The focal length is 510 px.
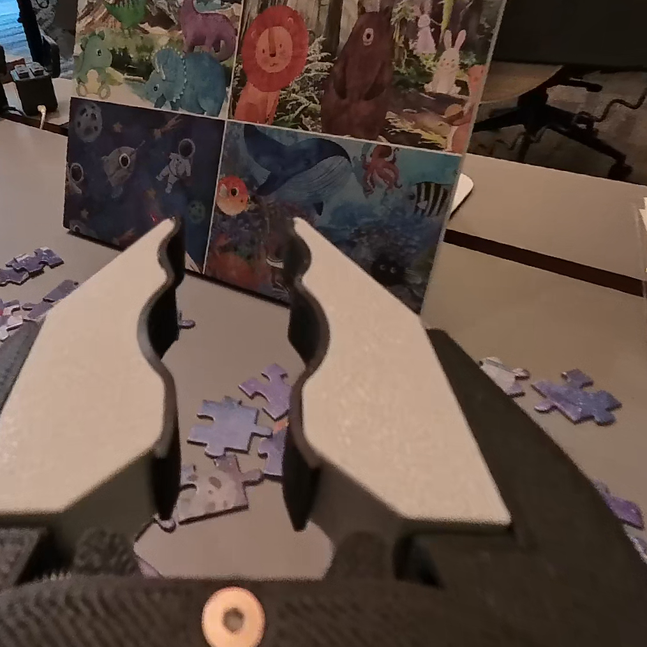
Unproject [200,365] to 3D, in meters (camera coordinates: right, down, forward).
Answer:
(-0.077, 0.021, 0.297)

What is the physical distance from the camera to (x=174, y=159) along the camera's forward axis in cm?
34.4

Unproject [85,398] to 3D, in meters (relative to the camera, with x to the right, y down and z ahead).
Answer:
(-0.037, 0.011, 0.075)

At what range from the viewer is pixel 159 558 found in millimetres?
216

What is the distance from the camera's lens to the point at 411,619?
5.6 cm

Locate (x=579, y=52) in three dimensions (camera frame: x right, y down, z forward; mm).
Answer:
(126, -143, 276)

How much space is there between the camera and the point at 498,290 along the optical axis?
36.8cm

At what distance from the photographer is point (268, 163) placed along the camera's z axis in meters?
0.32

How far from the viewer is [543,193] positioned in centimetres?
47.8

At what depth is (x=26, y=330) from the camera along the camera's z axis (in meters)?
0.08

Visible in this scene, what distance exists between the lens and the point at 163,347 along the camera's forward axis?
0.10 m

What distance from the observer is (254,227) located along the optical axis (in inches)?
13.20
